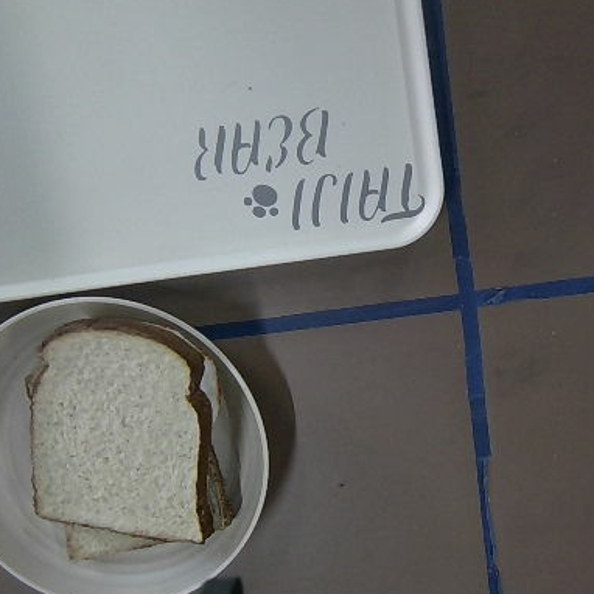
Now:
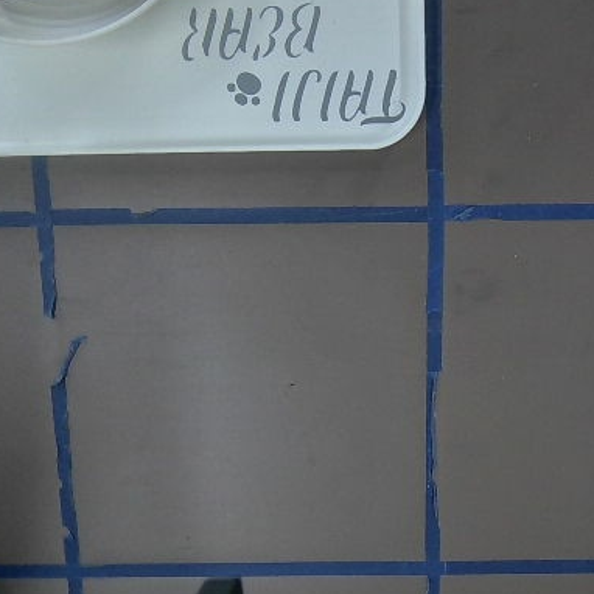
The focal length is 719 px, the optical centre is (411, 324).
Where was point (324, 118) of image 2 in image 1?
[344, 221]
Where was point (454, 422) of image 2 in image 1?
[510, 504]
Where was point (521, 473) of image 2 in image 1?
[583, 548]
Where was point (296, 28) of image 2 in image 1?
[306, 135]
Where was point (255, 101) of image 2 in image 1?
[273, 212]
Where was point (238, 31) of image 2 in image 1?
[248, 145]
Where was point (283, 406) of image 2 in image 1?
[336, 507]
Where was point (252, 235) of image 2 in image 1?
[286, 343]
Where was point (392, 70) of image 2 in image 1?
[407, 164]
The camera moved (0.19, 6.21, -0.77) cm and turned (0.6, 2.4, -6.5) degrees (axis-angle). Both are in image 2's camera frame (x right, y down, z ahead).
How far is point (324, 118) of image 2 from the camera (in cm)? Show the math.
In image 1: (344, 221)
Lens distortion: small
Corrected for the turn = (344, 221) rotated by (-0.6, -2.4, 6.5) degrees = (325, 220)
Shift in y = 220 - 118 = 102 px
Pixels from centre = 220 - 324 = -104 px
Depth = (focal length * move down - pixels from centre * move ahead) / shift = (719 * 6.21 - (-104) * (-0.77)) / 102 = (4464.99 - 80.08) / 102 = 4384.91 / 102 = 43.0 cm
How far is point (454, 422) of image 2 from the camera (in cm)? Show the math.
In image 1: (510, 504)
Lens distortion: small
Corrected for the turn = (510, 504) rotated by (-0.6, -2.4, 6.5) degrees = (458, 520)
Shift in y = 520 - 422 = 98 px
Pixels from centre = 520 - 324 = 196 px
Depth = (focal length * move down - pixels from centre * move ahead) / shift = (719 * 6.21 - 196 * (-0.77)) / 98 = (4464.99 - (-150.92)) / 98 = 4615.91 / 98 = 47.1 cm
